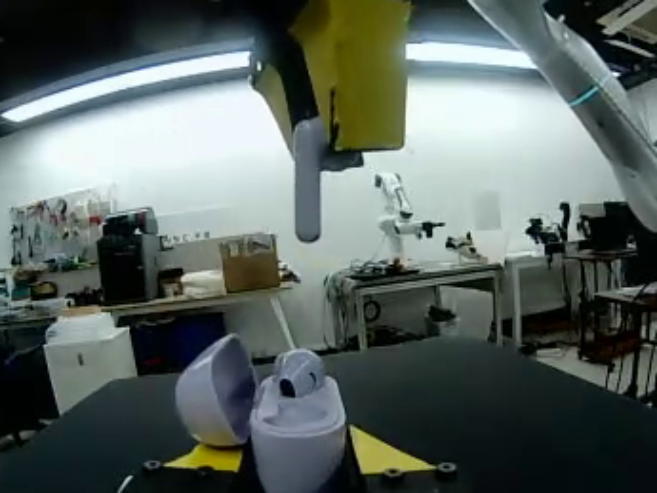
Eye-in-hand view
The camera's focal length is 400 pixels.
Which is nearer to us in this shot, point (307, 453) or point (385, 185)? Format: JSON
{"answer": "point (307, 453)"}
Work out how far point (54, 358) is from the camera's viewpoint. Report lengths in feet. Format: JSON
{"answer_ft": 5.7}
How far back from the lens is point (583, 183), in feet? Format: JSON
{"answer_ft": 11.0}
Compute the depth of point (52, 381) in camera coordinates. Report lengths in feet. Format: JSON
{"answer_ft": 5.8}
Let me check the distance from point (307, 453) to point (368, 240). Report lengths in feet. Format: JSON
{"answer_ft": 10.1}
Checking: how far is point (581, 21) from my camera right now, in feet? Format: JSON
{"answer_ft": 9.5}
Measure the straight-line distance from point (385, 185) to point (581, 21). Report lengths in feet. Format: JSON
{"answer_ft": 9.0}
